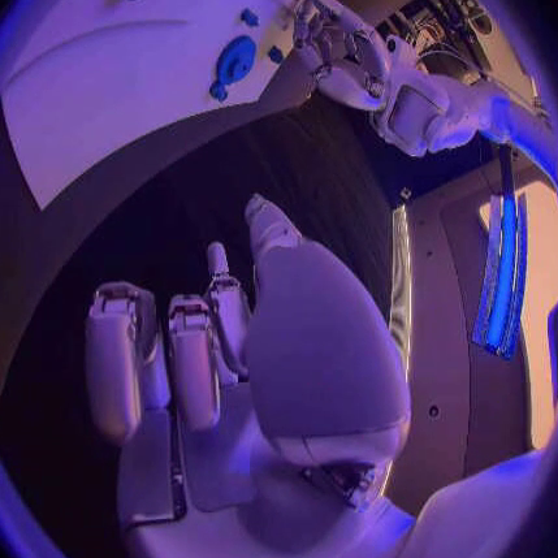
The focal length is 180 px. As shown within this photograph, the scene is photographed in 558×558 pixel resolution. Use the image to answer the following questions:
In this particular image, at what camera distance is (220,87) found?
0.558ft

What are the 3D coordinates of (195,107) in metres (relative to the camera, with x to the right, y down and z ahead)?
(-0.111, -0.191, 0.178)

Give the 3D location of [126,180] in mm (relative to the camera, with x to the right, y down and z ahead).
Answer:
(-206, -110, 167)

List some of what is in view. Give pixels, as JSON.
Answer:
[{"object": "task board", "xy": [115, 111]}]

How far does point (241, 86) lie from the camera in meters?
0.217

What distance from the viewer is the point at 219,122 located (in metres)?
0.278

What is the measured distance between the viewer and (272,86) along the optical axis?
309 millimetres

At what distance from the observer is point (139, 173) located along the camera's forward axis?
0.185 meters

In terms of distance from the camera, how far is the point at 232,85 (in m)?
0.197

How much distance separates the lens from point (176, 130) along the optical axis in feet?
0.632

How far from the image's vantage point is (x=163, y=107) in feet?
0.430
